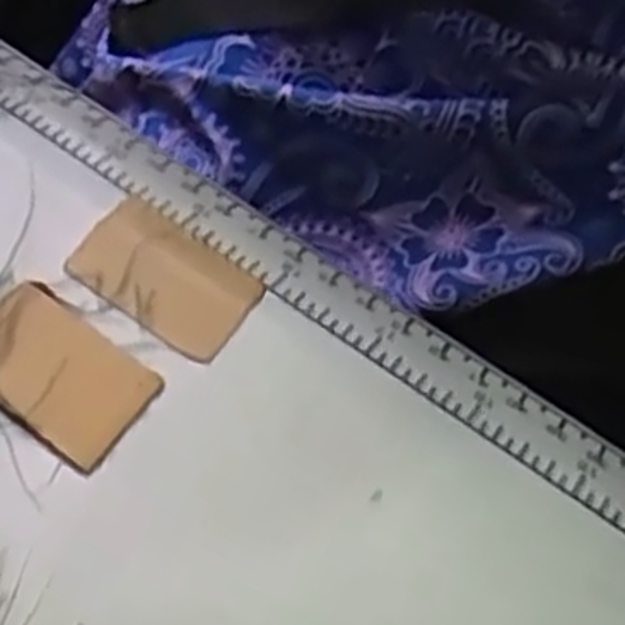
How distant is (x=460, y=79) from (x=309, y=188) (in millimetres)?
73

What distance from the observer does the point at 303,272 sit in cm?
25.5

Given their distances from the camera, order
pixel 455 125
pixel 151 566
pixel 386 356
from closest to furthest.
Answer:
pixel 151 566, pixel 386 356, pixel 455 125

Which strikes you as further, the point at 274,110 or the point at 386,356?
the point at 274,110

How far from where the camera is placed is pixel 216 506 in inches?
8.88

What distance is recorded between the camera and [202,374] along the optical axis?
235 mm

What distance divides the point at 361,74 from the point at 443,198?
66 millimetres

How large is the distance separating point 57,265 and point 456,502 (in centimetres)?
9.9

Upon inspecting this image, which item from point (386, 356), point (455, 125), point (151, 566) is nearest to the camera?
point (151, 566)

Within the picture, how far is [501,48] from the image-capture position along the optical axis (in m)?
0.449

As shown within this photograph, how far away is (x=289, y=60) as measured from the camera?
48.8 cm

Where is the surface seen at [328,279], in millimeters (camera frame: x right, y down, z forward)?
(3, -7, 258)

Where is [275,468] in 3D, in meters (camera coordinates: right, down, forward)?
(-0.008, 0.032, 0.229)

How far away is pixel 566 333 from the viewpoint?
1.874ft

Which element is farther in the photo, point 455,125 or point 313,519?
point 455,125

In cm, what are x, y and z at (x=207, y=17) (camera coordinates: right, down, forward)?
(-4.7, -12.8, 49.9)

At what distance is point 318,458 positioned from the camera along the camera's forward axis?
0.755 feet

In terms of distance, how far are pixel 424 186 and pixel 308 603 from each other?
277 mm

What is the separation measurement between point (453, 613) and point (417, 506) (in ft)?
0.073

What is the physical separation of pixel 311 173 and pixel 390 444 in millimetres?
261

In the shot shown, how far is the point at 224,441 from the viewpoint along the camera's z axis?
231mm

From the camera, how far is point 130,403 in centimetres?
23.0

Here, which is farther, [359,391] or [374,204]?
[374,204]
